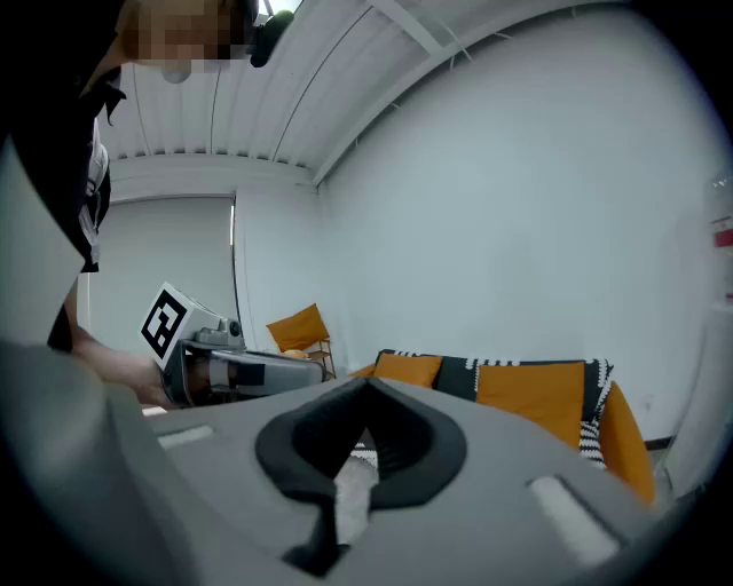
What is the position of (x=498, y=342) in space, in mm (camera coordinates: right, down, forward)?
(748, 312, 838)

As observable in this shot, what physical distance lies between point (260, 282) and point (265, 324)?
390mm

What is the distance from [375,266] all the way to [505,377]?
48.18 inches

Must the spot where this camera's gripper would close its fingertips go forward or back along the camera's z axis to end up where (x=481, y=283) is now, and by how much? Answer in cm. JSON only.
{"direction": "forward", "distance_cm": 80.1}

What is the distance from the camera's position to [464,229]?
37.45 inches

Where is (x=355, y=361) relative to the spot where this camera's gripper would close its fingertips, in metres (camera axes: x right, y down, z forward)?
(-0.154, 0.715, 1.636)

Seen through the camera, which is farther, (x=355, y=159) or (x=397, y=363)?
(x=355, y=159)

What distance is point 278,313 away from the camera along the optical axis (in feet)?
4.85

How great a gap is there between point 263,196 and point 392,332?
6.159 feet

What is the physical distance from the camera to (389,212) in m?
1.32

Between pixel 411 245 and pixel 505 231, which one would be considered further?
pixel 411 245

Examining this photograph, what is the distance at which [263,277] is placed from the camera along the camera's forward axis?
1.43 meters

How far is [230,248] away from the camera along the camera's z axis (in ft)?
4.23

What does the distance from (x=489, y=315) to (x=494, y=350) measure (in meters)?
0.22

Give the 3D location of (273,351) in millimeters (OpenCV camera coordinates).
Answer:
(-856, 550, 1333)

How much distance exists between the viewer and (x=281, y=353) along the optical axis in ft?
4.52

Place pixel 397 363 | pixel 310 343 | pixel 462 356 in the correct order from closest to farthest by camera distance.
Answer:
1. pixel 462 356
2. pixel 397 363
3. pixel 310 343

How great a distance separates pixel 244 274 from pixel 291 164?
4.866ft

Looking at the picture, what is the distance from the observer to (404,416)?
2.78 inches

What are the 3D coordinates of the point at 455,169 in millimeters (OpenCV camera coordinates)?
(562, -797, 932)

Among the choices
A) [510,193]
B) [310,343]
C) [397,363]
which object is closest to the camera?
[510,193]

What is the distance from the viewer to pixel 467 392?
2.807 ft

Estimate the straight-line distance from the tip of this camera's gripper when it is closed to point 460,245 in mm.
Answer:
1092

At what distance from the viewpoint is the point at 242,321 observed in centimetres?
127.2

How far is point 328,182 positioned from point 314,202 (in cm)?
36.3

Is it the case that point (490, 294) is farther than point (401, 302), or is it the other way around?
point (401, 302)

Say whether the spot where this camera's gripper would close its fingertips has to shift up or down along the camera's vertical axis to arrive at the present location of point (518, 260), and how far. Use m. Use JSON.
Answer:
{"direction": "up", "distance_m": 0.211}
